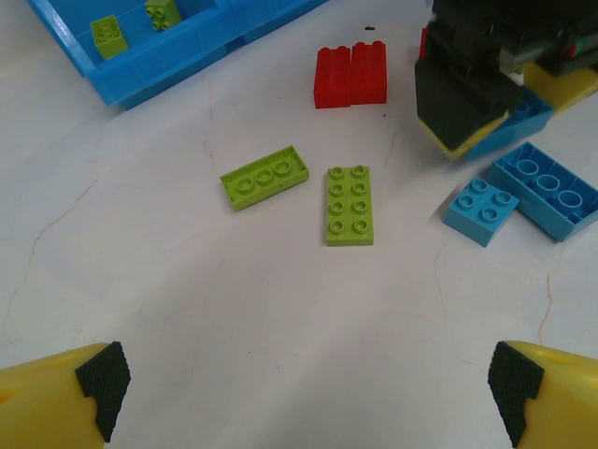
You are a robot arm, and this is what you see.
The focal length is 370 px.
Q: Does the right side of the frame lie nearer to the light blue brick at column 480, row 210 than the left side does?
a: no b: yes
A: b
Q: Which should a helper touch first if told to work through the objects from left to right in this photo, the light blue brick at column 480, row 210 or the green brick at column 281, row 170?
a: the light blue brick b: the green brick
A: b
Q: Suppose the picture is rotated 180 degrees. Which side of the gripper would the red block at column 368, row 61 then be on, left or right?
a: left b: right
A: a
